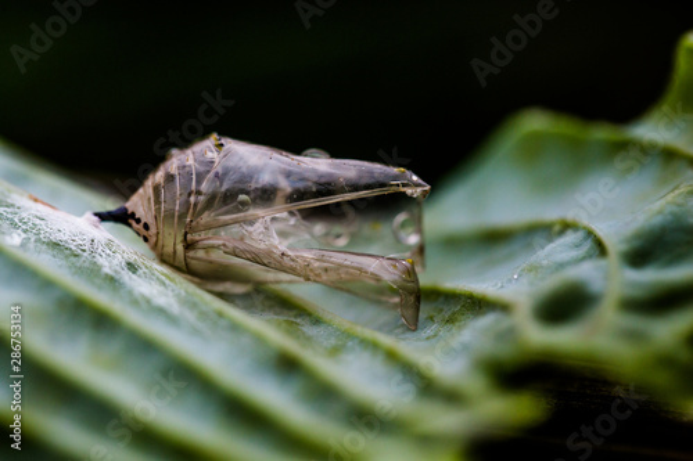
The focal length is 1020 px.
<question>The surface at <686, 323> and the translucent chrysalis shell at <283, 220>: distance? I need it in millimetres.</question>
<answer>About 34 mm</answer>
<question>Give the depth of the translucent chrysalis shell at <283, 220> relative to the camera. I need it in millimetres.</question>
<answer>About 86 mm</answer>
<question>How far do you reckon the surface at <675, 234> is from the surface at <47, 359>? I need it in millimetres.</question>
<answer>About 47 mm</answer>
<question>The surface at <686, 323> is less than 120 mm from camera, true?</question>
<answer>Yep</answer>
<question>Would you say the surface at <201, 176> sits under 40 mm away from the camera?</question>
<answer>Nope</answer>
